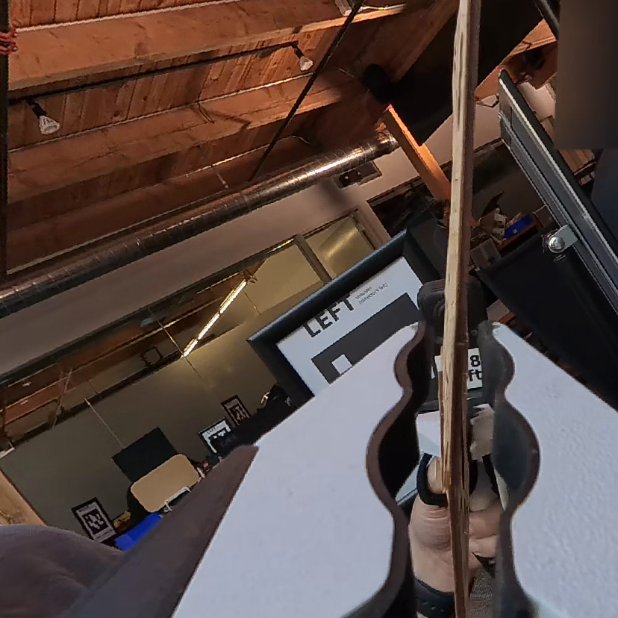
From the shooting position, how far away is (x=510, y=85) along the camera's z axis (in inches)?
21.46

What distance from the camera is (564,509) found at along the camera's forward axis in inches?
2.90

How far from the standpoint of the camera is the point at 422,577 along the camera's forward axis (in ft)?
1.104

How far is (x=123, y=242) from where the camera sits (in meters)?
5.524
